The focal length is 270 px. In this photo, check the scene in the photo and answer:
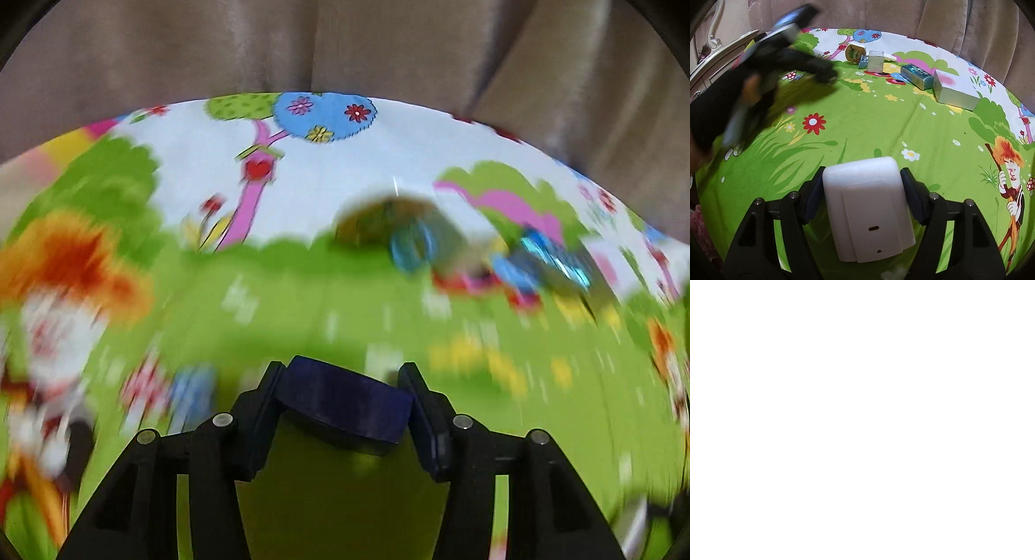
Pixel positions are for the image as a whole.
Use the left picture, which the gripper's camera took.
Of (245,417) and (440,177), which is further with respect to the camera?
(440,177)

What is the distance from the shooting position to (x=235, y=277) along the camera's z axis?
0.160 meters

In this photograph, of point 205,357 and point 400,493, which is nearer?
point 400,493

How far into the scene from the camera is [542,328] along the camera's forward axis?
153 millimetres

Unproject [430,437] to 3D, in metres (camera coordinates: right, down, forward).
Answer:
(0.026, 0.048, 0.071)

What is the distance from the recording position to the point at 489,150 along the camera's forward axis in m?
0.235

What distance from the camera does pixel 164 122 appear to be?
20.2 centimetres

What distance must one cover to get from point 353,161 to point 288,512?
0.813 feet

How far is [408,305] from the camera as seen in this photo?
0.158 metres

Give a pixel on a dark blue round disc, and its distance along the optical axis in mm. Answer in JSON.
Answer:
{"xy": [346, 404], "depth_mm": 88}

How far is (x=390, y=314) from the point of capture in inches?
6.01

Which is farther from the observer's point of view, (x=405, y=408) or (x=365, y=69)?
(x=365, y=69)

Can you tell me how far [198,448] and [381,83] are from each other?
1.005 feet

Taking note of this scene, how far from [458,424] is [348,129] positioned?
9.71 inches

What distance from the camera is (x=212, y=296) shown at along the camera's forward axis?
14.9 centimetres

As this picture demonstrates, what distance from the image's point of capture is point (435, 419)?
77 millimetres

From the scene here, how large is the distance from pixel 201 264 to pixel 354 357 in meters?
0.115

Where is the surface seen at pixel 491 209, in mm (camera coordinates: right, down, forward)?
(134, -67, 221)
